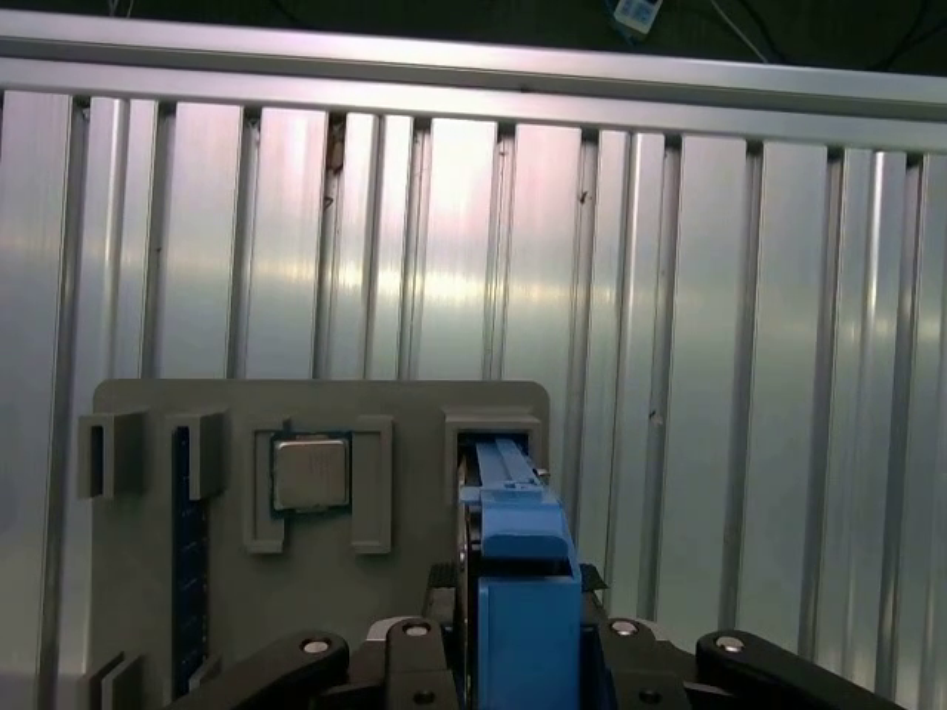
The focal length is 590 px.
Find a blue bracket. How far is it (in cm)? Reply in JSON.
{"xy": [530, 577], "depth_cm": 12.5}
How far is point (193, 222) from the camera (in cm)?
27.3
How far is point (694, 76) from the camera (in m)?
0.277
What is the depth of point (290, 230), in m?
0.274
